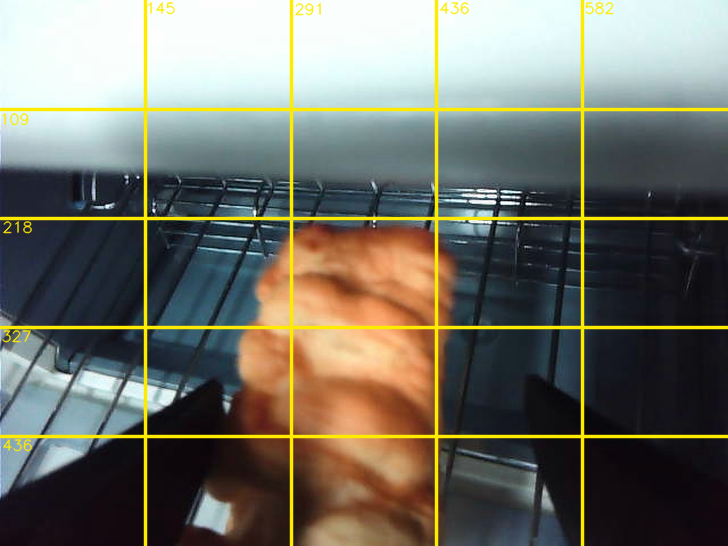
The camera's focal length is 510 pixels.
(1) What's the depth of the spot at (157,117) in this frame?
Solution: 0.063 m
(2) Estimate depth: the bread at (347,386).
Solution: 0.114 m
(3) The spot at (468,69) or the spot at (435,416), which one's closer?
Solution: the spot at (468,69)
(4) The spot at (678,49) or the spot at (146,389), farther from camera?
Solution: the spot at (146,389)
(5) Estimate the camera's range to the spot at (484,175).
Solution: 0.061 m
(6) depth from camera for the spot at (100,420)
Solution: 0.228 m
